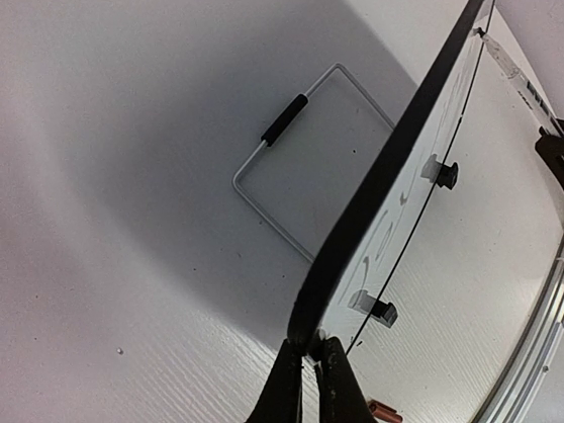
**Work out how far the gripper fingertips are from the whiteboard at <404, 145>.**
6.5 cm.

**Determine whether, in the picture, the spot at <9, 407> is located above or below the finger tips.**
Below.

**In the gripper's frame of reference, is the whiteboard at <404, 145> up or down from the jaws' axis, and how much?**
Up by 6.1 cm.

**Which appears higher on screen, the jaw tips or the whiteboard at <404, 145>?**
The whiteboard at <404, 145>.

